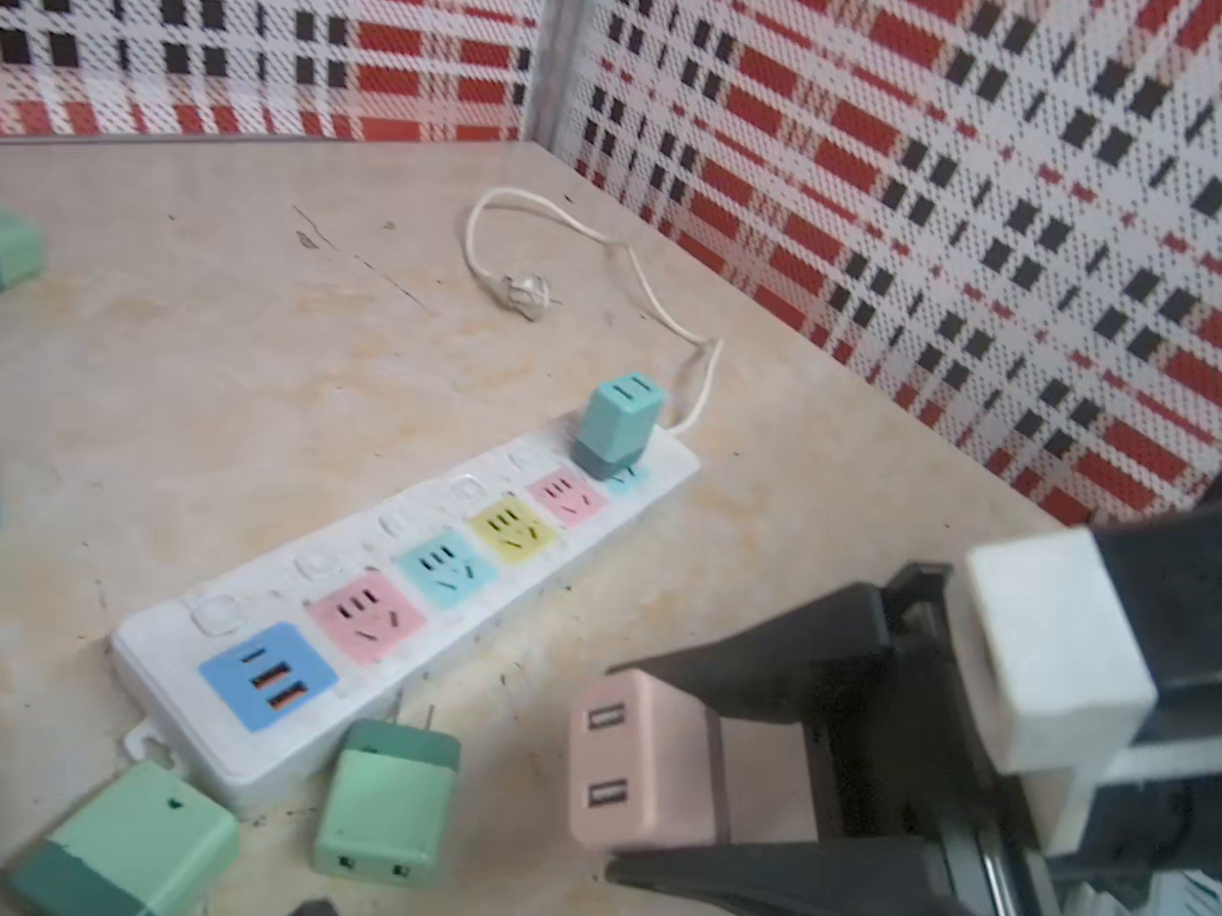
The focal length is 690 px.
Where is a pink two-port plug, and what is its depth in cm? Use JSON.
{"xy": [639, 761], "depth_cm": 17.0}
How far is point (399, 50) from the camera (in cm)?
69.2
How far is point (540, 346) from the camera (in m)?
0.519
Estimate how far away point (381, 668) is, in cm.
26.8
